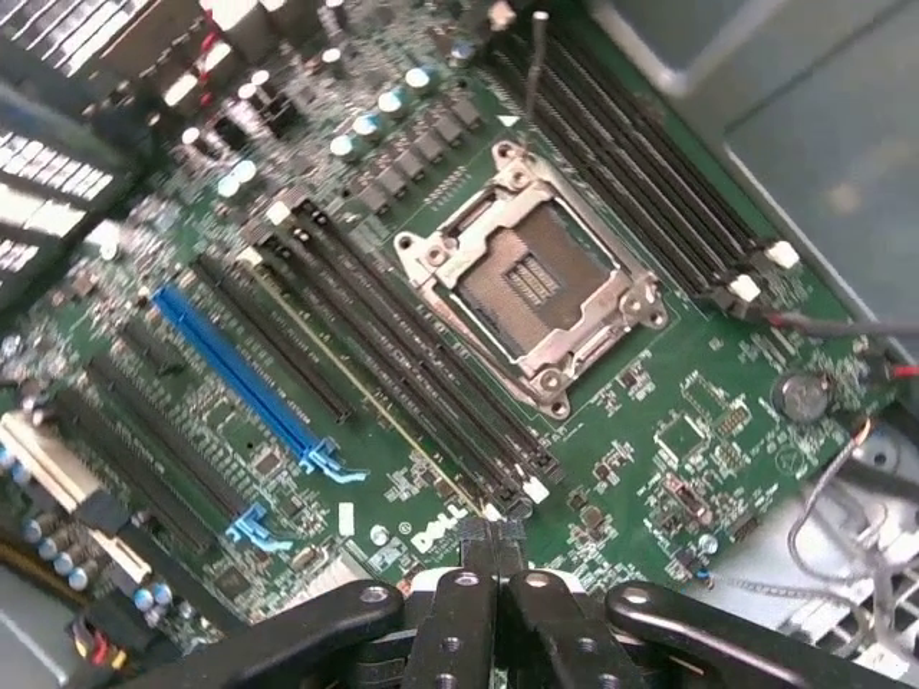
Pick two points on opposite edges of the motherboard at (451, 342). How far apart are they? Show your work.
Physical span ≈ 30.5 cm
Opposite edges: (146, 615), (688, 132)
Span in pixels = √((688 − 146)² + (615 − 132)²) = 726 px
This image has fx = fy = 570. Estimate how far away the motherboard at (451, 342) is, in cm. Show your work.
Depth = focal length × physical span / span in pixels = 570 × 30.5 / 726 = 23.9 cm
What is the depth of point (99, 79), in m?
0.204
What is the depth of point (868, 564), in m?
0.256
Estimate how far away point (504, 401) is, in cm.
24.0
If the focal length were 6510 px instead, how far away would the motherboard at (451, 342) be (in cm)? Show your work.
Depth = focal length × physical span / span in pixels = 6510 × 30.5 / 726 = 273.5 cm
